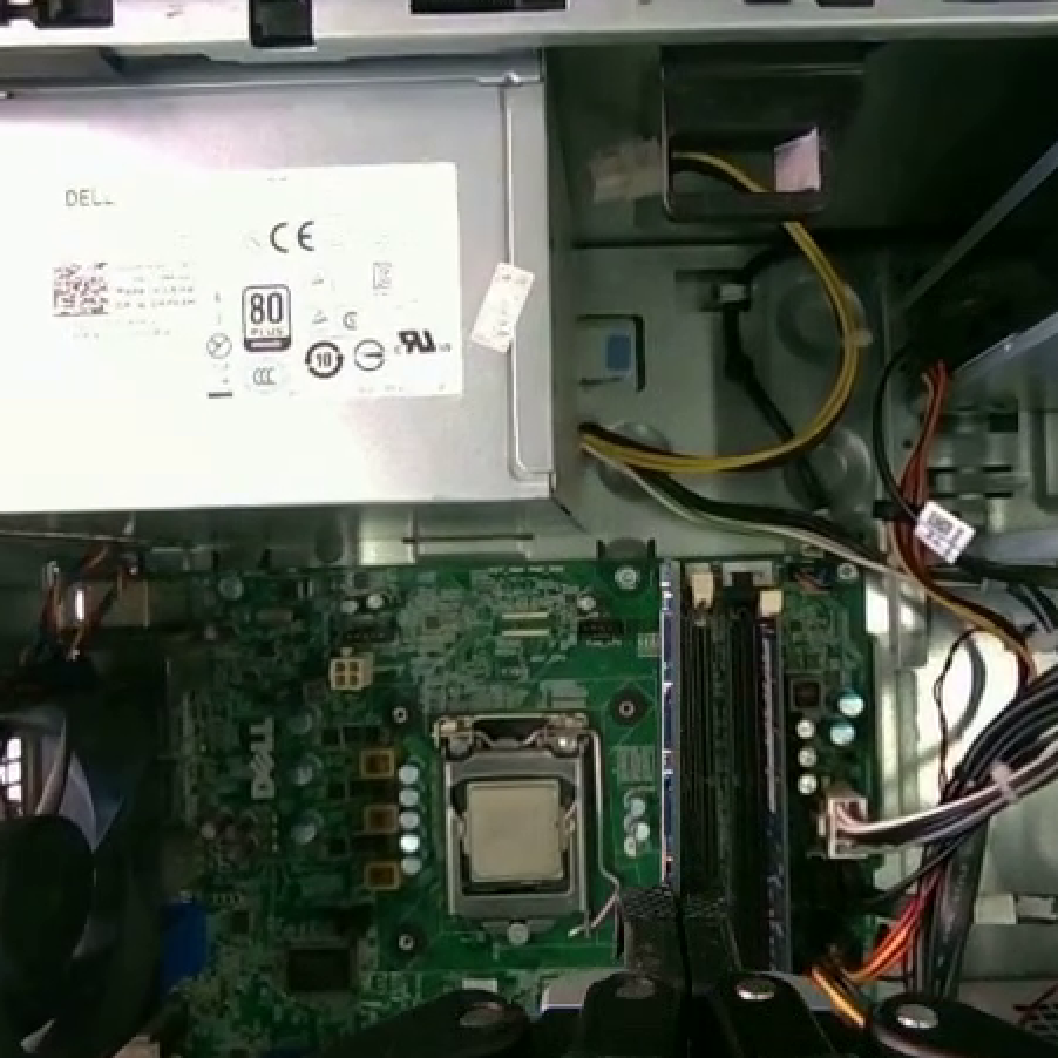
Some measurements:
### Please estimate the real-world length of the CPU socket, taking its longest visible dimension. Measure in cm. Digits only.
7

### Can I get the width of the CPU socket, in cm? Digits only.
5

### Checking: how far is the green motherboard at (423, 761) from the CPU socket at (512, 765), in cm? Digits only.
3

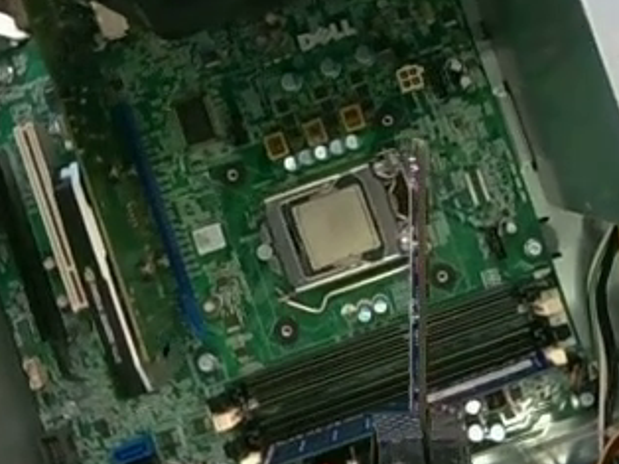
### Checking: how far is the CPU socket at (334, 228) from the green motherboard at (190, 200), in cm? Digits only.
7

